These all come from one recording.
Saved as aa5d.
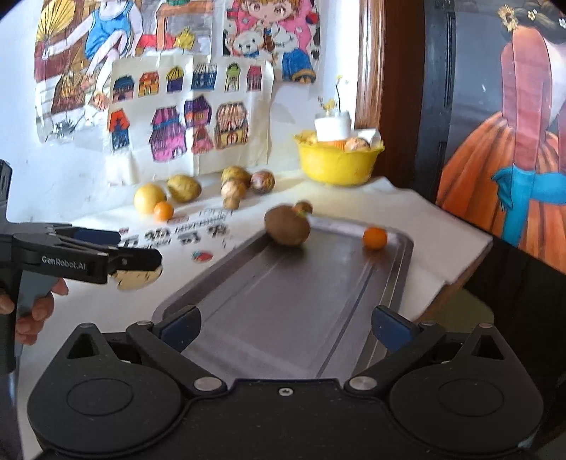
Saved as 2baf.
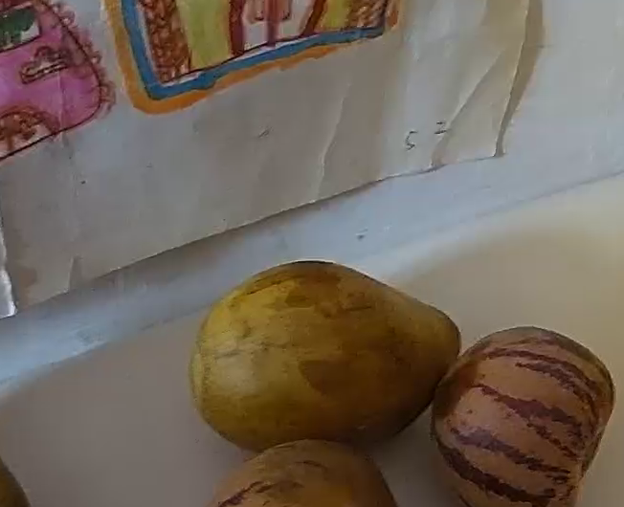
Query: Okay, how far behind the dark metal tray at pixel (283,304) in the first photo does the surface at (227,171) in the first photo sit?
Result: About 24.9 cm
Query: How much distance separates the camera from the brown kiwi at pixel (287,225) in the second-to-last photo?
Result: About 33.7 cm
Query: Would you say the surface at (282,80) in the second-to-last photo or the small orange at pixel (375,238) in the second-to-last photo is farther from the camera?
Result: The surface at (282,80) in the second-to-last photo
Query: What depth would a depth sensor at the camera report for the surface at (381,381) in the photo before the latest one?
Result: About 5.4 cm
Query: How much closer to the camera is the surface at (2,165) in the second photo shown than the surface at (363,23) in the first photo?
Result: 31.4 cm
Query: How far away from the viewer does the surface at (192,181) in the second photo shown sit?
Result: About 19.3 cm
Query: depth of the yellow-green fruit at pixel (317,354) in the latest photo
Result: About 16.0 cm
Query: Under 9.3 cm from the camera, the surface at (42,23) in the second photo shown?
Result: No
